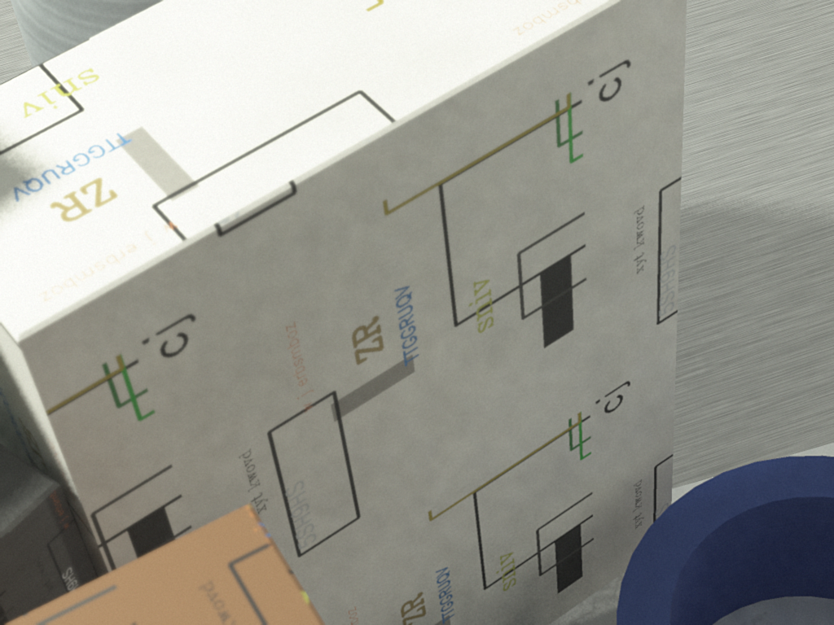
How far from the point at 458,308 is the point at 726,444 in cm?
18.0

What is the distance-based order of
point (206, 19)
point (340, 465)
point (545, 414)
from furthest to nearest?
point (545, 414) > point (340, 465) > point (206, 19)

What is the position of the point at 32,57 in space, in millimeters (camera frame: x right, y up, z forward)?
(-88, 58, 418)

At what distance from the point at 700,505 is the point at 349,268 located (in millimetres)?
154

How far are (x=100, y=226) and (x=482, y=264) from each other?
0.294ft

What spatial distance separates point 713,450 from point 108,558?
0.758 feet

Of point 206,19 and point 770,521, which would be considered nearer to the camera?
point 206,19

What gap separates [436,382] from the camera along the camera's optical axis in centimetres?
40.1

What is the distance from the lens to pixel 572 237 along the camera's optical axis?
1.311 ft

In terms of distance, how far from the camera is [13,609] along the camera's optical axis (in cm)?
35.5

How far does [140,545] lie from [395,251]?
3.11 inches

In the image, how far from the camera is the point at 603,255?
412 millimetres

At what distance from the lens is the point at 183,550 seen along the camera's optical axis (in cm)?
29.8

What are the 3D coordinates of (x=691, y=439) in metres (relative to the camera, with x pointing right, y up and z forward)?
(0.082, -0.038, 0.547)

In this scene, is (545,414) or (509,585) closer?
(545,414)

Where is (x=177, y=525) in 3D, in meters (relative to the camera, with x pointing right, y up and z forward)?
(-0.049, -0.044, 0.375)

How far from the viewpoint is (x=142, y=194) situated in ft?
1.10

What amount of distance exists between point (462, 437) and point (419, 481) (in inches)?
0.56

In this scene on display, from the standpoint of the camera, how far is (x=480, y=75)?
1.144 ft

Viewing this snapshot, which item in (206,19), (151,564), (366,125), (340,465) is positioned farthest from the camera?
(340,465)

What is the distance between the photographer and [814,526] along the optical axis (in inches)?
18.94

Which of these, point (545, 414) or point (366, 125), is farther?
point (545, 414)

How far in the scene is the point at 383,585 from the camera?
440 millimetres
